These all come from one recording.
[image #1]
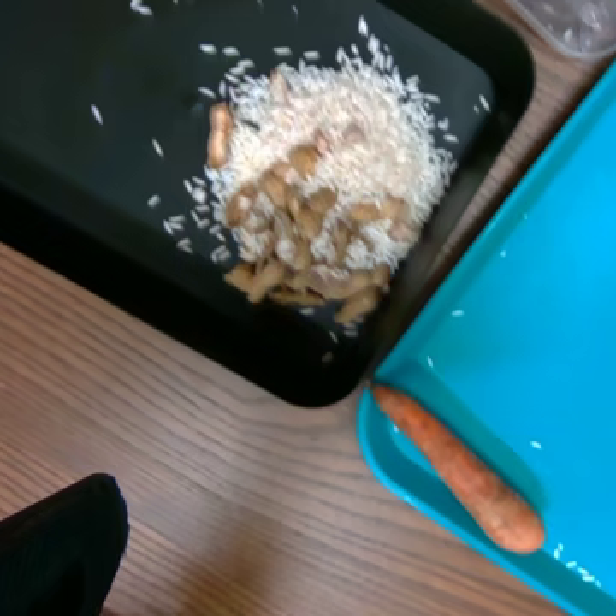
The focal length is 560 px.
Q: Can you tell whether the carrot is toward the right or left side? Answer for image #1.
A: Right
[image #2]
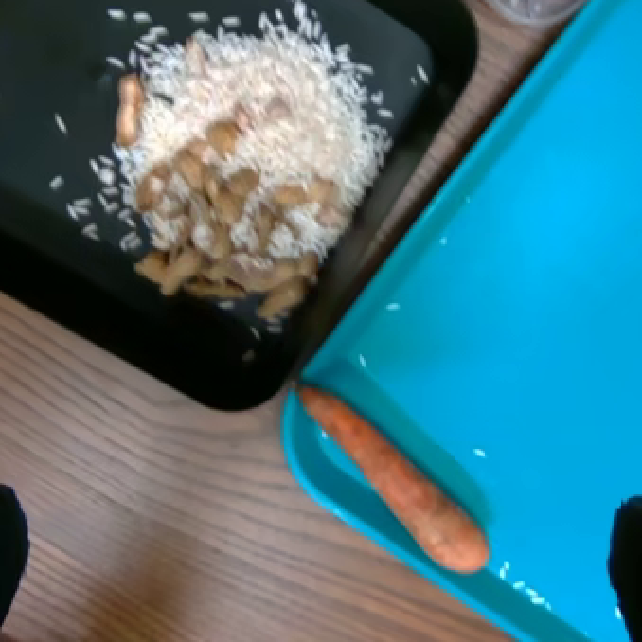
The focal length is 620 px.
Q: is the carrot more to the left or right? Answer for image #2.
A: Right
